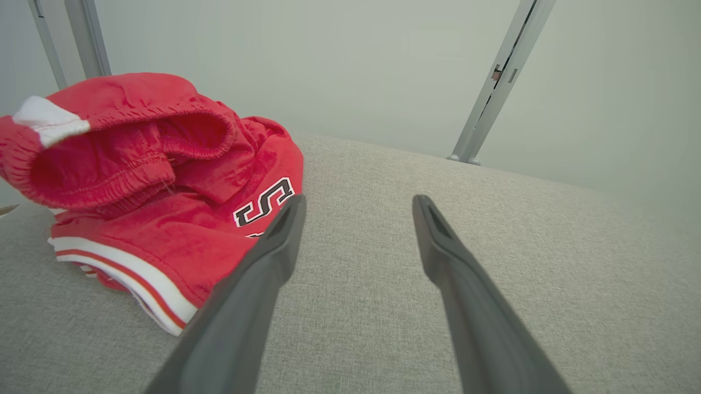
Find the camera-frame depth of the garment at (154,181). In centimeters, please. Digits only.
15.9
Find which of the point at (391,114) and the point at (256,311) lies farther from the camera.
point at (391,114)
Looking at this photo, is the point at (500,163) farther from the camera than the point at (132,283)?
yes
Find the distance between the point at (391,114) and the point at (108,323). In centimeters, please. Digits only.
69.6
